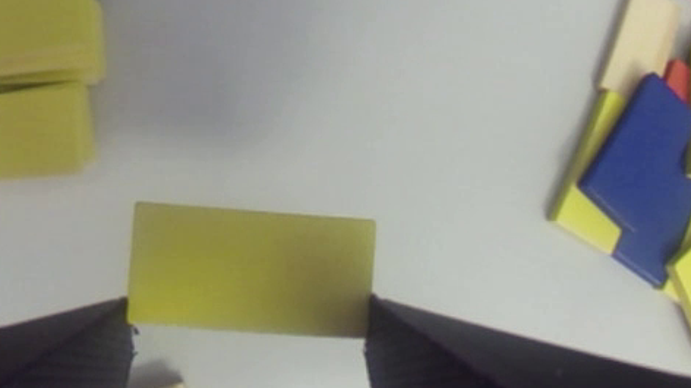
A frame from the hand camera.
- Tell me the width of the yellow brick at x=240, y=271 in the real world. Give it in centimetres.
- 2.5cm
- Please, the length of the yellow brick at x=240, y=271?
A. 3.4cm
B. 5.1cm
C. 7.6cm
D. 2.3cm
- B
